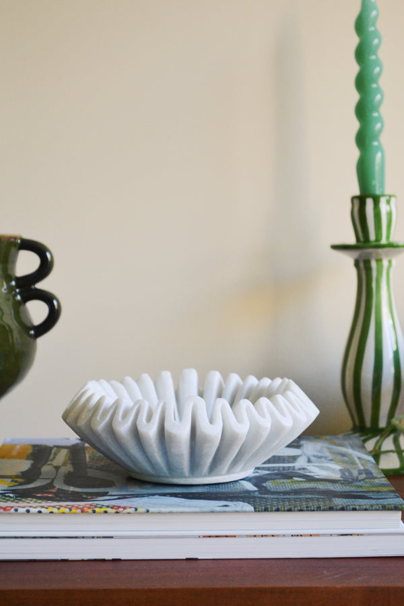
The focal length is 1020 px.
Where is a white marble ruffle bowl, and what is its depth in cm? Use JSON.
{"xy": [189, 425], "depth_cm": 75.2}
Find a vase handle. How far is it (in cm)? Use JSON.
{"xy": [38, 293], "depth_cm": 92.7}
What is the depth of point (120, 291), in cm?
111.3
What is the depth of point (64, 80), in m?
1.100
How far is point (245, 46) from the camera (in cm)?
110.5
